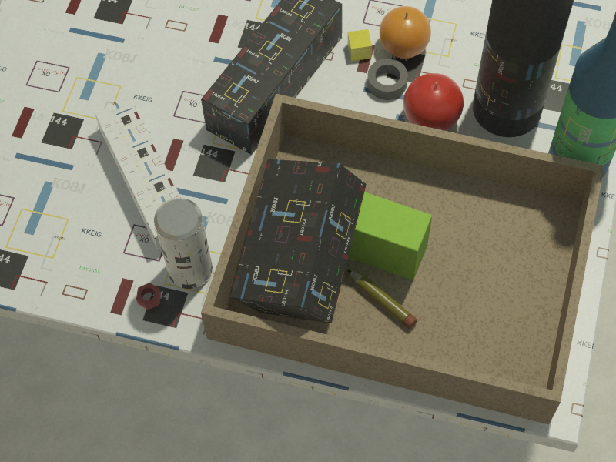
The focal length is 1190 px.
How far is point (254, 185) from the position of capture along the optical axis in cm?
138.9

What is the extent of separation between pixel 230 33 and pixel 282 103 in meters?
0.19

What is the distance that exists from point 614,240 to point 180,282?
1130 millimetres

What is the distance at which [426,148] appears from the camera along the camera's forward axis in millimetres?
1440

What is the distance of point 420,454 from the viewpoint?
2068 mm

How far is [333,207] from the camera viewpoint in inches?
51.09

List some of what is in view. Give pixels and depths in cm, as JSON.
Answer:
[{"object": "cube", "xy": [359, 45], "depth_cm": 153.4}]

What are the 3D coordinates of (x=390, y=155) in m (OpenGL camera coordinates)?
(0.102, 0.094, -1.477)

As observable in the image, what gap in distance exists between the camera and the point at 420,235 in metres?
1.34

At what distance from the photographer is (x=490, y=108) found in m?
1.46

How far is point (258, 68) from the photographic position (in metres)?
1.47

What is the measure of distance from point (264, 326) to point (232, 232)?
0.12m

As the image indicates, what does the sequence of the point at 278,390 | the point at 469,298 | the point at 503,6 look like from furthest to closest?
the point at 278,390
the point at 469,298
the point at 503,6

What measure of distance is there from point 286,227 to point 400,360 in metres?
0.19

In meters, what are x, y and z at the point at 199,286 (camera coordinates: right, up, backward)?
(-0.128, -0.065, -1.404)

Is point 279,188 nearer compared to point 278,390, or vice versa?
point 279,188

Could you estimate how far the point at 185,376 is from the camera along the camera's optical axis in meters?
2.14

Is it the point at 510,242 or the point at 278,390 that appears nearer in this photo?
the point at 510,242
